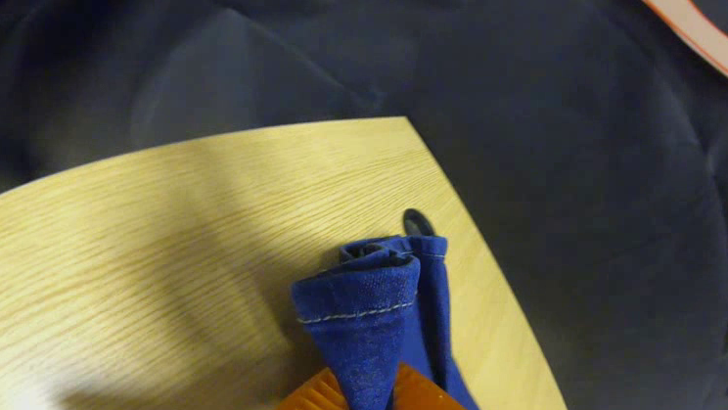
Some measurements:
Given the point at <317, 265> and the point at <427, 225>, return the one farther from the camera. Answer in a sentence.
Ranking the point at <317, 265> and the point at <427, 225> by depth, the farther comes out as the point at <427, 225>.

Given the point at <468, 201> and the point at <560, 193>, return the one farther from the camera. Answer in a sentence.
Ranking the point at <468, 201> and the point at <560, 193> by depth, the farther comes out as the point at <468, 201>.

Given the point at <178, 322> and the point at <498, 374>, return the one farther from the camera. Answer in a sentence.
Ranking the point at <178, 322> and the point at <498, 374> by depth, the farther comes out as the point at <498, 374>.

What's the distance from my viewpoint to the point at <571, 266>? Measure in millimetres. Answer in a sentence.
The camera is separated from the point at <571, 266> by 383 millimeters.

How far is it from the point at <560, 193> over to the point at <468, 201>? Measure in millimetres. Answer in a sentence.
The estimated distance from the point at <468, 201> to the point at <560, 193> is 147 millimeters.

